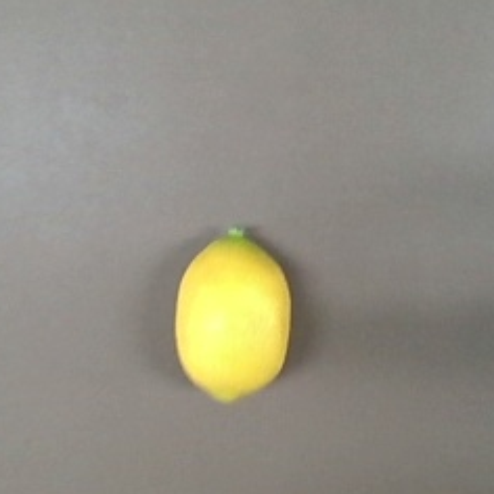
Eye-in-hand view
**Depth reading at the lemon near (x=231, y=323), in cm?**
42.1

**I need the width of the lemon near (x=231, y=323). Answer in cm.**
6.0

**Next: overall length of the lemon near (x=231, y=323). Answer in cm.**
9.4

